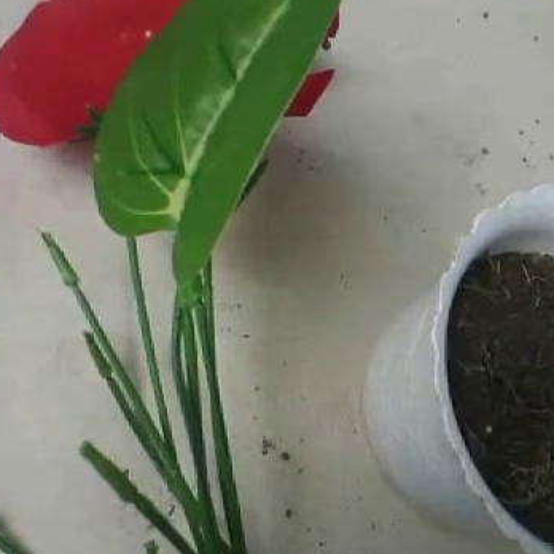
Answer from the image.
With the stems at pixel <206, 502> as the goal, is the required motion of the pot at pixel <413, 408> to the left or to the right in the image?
Left.
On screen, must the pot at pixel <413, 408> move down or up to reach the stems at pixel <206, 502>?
Down.
